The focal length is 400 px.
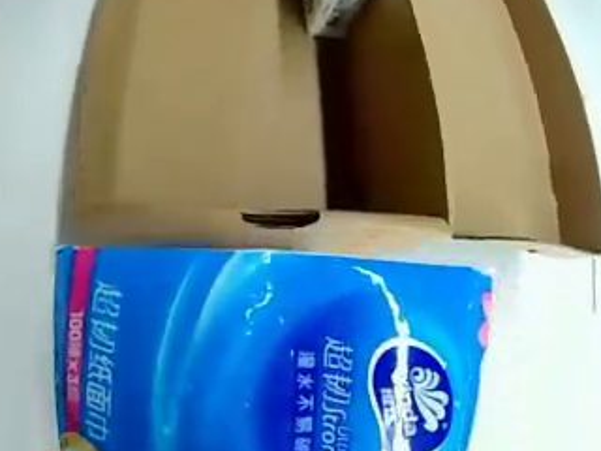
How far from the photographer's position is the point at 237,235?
0.15 metres

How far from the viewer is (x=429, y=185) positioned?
177 millimetres

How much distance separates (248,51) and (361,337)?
9.31 inches

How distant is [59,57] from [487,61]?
0.28m

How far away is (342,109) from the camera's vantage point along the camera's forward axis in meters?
0.26

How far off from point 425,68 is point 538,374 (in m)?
0.27

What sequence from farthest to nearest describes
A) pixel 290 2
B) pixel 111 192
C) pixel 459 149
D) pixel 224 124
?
1. pixel 290 2
2. pixel 224 124
3. pixel 111 192
4. pixel 459 149

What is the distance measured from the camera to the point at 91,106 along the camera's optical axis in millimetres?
150

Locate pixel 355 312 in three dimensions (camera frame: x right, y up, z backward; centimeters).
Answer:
(1.0, -1.5, -6.8)

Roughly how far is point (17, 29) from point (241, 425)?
1.027 ft

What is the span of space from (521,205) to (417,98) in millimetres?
91

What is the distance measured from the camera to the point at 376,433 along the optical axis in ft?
0.20

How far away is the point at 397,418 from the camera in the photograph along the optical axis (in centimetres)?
6.3

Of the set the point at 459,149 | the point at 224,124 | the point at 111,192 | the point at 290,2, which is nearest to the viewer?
the point at 459,149

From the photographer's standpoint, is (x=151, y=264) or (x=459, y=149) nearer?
(x=151, y=264)

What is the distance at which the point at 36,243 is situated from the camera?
0.638 feet

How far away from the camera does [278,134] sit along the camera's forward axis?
0.24 m

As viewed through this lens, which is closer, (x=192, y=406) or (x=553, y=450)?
(x=192, y=406)

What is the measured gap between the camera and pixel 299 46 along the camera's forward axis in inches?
10.43

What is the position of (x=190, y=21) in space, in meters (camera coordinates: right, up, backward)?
(-0.071, 0.147, -0.246)

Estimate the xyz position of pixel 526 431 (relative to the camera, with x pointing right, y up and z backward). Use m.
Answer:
(0.204, -0.165, -0.268)

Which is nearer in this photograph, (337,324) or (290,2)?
(337,324)

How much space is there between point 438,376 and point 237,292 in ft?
0.13
